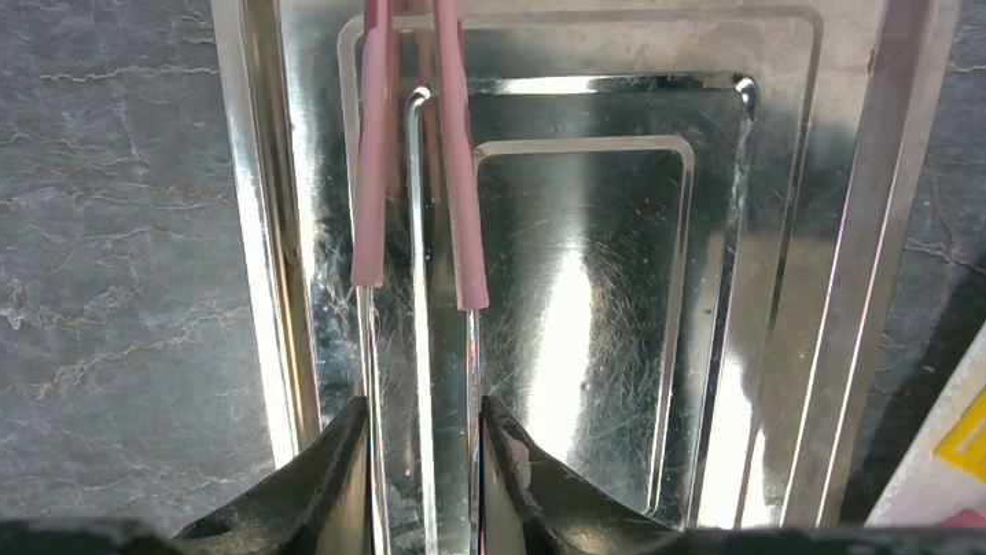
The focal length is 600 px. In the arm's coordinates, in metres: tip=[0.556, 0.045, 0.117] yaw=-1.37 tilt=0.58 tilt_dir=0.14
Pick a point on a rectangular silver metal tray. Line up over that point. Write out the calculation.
Rectangular silver metal tray: pixel (701, 129)
Spot straight below the gripper: (417, 305)
Offset right in the image ≈ 0.110 m
Offset up in the image ≈ 0.068 m
Image right, in the arm's axes = (cos(yaw), sin(yaw)) = (cos(-1.37), sin(-1.37)) = (0.199, -0.980)
Image up, in the arm's axes = (-sin(yaw), cos(yaw)) = (0.980, 0.199)
Move = offset right × image right + offset up × image up = 0.110 × (0.199, -0.980) + 0.068 × (0.980, 0.199) = (0.089, -0.094) m
Target = tip + move = (0.556, 0.045) + (0.089, -0.094) = (0.645, -0.049) m
Length of the move = √(0.089² + (-0.094)²) = 0.129 m
Lined up already (within 0.02 m)? 0.129 ≥ 0.02, so no
